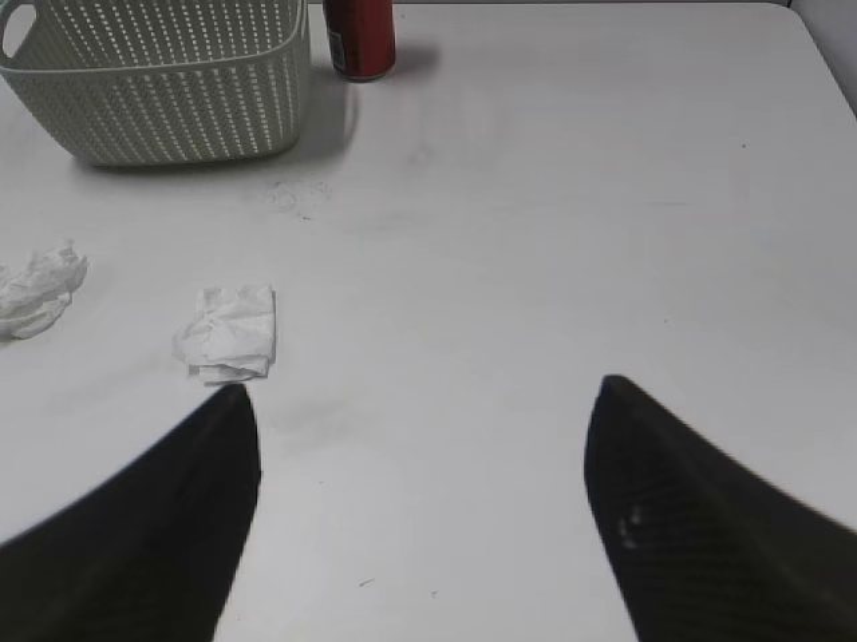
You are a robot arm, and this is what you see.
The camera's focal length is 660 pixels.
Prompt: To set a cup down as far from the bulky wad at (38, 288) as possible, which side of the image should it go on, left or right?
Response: Right

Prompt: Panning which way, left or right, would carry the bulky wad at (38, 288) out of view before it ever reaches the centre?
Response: Right

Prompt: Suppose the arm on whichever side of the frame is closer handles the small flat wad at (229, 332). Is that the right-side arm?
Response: No

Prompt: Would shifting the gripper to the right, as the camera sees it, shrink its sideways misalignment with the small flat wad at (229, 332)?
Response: No

